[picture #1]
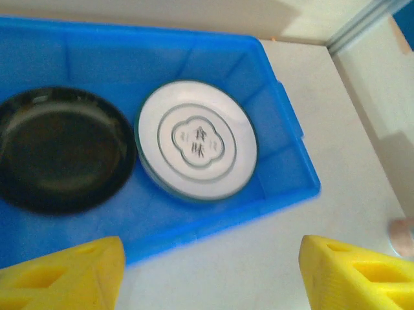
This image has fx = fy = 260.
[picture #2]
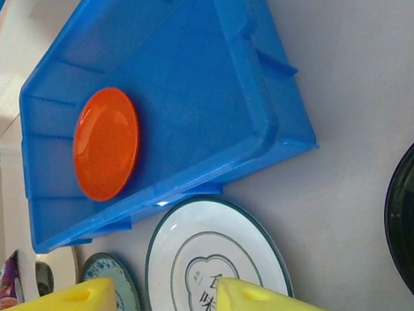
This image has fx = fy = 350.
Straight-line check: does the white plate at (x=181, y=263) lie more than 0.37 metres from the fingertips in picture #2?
No

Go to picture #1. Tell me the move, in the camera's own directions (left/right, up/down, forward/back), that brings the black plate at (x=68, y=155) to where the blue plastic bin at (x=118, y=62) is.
0.044 metres to the right, 0.114 metres up and 0.034 metres forward

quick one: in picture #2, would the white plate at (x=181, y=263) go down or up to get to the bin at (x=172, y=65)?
Up

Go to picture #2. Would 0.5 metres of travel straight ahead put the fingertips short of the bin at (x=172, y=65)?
No

